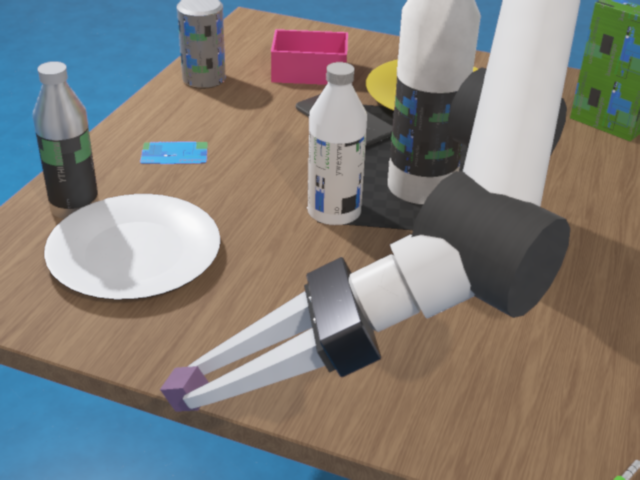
Prompt: Is the card at (174, 153) or the cube at (183, 386) the nearer one?
Response: cube

Prompt: What's the depth of pixel (137, 466) in this frame (metres)? Just the number.
Response: 1.59

Prompt: How far off is the bin at (306, 62) from whoever took this picture (metres)? Just the number.
Response: 1.36

Prompt: Looking at this photo, what's the depth of the can at (201, 43) (metres)? Just the number.
Response: 1.31

Prompt: Is pixel (228, 360) farther from the camera than pixel (332, 174), or is it the other way around?
Response: pixel (332, 174)

Prompt: Determine whether pixel (388, 421) or pixel (206, 236) is closer to the camera.
Response: pixel (388, 421)

Prompt: I'm wondering how far pixel (6, 25) is from the cube at (183, 386). (in metres) Just the number.
Response: 2.66

Prompt: How far does the bin at (306, 62) sit from the can at (201, 43) (metres)? Just the number.
Response: 0.16

